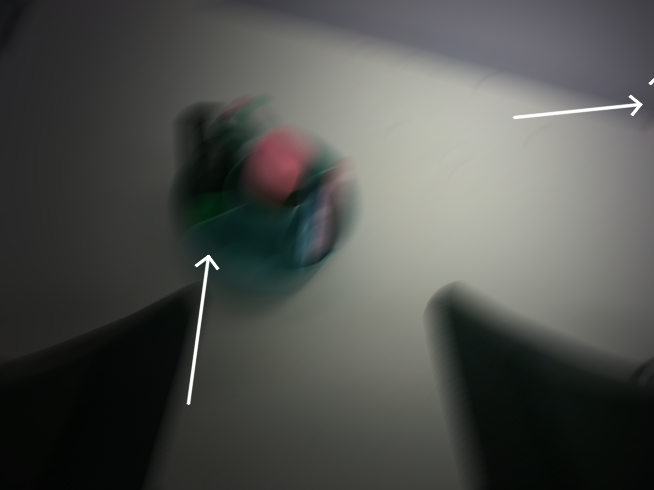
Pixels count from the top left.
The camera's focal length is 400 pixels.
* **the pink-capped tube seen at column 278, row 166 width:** 4.0 centimetres.
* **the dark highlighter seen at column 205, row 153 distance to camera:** 32.5 centimetres.
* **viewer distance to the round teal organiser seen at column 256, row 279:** 30.9 centimetres.
